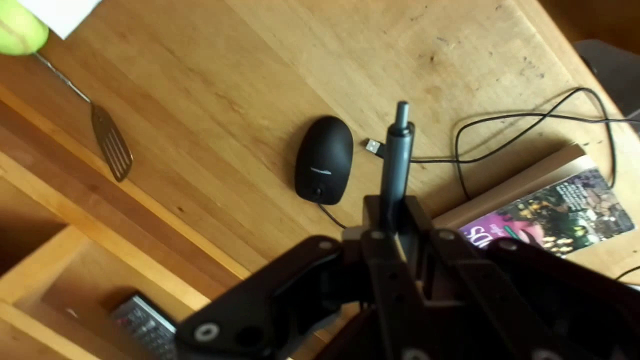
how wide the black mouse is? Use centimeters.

5.8 cm wide.

